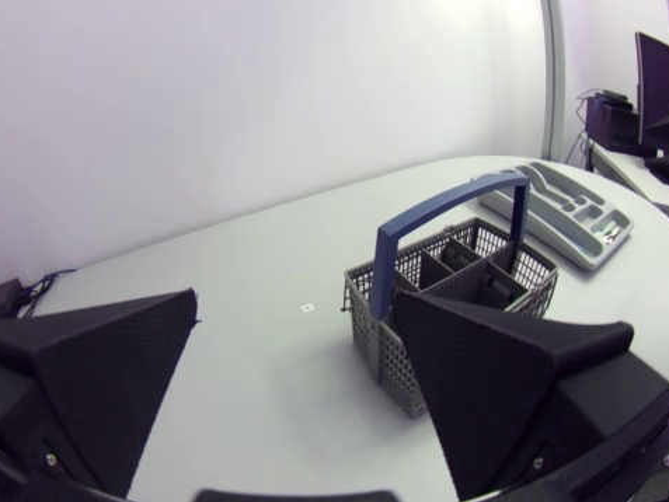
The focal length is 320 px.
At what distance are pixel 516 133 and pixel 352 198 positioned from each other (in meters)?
0.860

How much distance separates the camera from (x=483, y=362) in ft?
0.209

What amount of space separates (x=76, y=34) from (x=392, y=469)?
90.0 cm

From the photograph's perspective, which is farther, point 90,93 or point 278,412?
point 90,93

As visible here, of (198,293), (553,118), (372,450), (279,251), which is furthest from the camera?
(553,118)

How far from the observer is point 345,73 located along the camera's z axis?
707 mm

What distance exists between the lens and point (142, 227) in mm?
664

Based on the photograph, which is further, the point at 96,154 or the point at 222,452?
the point at 96,154

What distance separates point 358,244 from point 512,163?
25.71 inches

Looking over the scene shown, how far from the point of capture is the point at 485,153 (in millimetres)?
1066

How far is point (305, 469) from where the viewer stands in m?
0.272

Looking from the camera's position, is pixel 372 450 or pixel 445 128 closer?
pixel 372 450

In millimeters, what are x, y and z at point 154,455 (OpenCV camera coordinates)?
(-199, 248, 273)

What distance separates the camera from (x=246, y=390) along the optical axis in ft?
1.177

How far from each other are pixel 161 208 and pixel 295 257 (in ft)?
1.175

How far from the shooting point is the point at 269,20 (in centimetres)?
56.3

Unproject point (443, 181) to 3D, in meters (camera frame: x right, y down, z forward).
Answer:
(0.296, -0.180, 0.803)

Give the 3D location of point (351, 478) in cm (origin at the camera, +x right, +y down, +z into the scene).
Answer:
(2.5, 22.9, 26.0)

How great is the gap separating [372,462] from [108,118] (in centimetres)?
75.9

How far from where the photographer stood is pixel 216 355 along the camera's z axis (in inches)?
16.05

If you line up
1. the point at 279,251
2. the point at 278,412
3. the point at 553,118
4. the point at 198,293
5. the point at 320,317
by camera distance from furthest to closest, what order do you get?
the point at 553,118, the point at 279,251, the point at 198,293, the point at 320,317, the point at 278,412

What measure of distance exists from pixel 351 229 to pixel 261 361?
0.346 m

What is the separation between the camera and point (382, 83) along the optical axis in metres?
0.763
